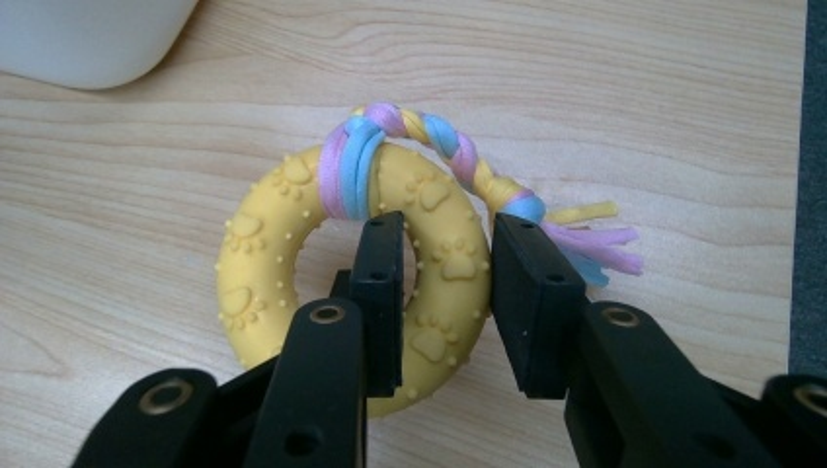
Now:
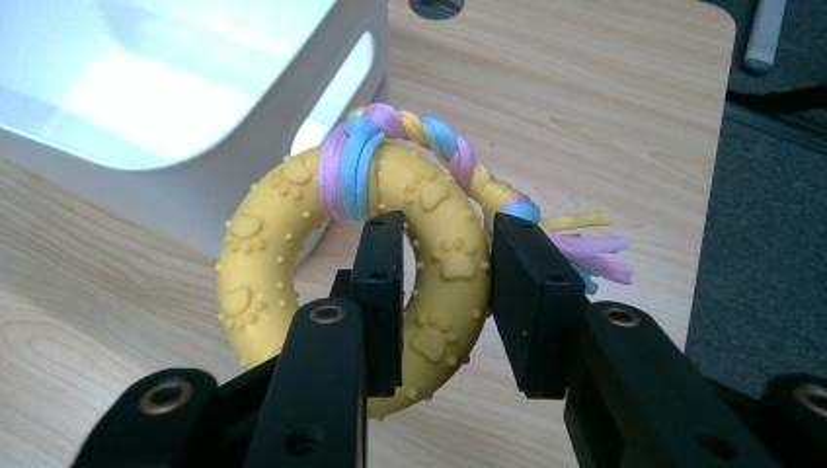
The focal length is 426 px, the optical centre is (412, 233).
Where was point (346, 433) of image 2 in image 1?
on the gripper
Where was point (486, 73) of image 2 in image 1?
out of view
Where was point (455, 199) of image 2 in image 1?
moved
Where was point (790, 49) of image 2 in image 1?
out of view
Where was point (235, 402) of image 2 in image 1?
on the gripper
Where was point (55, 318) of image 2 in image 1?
out of view
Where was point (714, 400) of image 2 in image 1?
on the gripper
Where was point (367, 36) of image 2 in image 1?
out of view
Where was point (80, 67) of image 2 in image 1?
out of view
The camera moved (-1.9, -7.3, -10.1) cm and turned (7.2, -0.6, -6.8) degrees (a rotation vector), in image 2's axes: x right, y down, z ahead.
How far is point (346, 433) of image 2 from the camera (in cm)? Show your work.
In image 1: it moves with the camera, so can't triangulate
Depth by eye ≈ 4.9 cm
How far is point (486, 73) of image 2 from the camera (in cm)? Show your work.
In image 1: out of view, so can't triangulate
Depth by eye ≈ 34.2 cm
